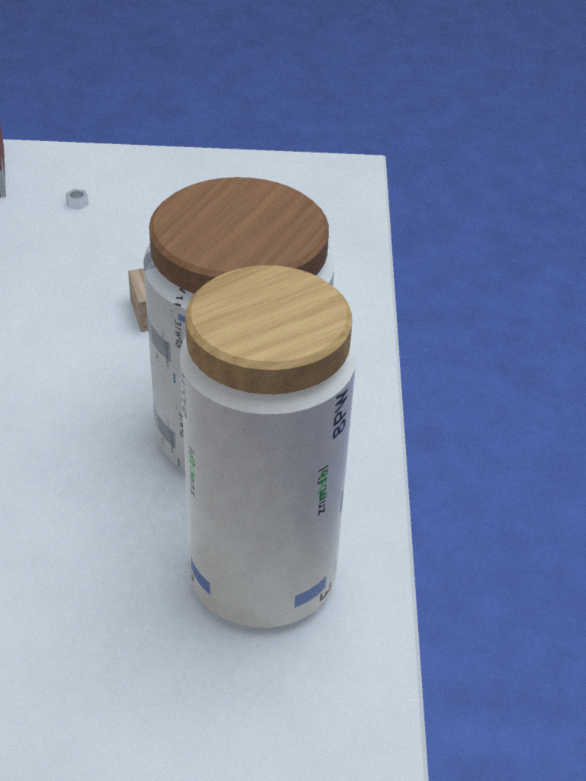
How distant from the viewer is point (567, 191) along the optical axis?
7.308ft

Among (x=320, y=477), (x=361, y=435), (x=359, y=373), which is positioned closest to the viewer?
(x=320, y=477)

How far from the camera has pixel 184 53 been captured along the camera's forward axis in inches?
103.72

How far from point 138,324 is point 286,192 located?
15.9cm

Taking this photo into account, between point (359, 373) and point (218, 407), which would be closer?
point (218, 407)

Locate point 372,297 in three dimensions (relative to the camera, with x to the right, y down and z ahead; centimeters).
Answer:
(4.6, -5.4, 64.7)

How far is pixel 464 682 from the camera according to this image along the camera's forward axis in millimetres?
1367

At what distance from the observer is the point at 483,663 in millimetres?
1388

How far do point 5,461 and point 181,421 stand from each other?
9.6 centimetres

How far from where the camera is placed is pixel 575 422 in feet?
5.650

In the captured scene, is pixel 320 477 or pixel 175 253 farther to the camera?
pixel 175 253

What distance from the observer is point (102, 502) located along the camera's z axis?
521mm

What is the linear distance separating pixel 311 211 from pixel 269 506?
0.463 ft

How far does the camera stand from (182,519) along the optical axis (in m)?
0.515

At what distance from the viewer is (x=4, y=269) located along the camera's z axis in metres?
0.656

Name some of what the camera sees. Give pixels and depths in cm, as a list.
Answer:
- nut (77,199): 70.2 cm

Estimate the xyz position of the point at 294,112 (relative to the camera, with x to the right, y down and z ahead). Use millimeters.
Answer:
(3, -610, 2437)

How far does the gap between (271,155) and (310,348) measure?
1.357ft
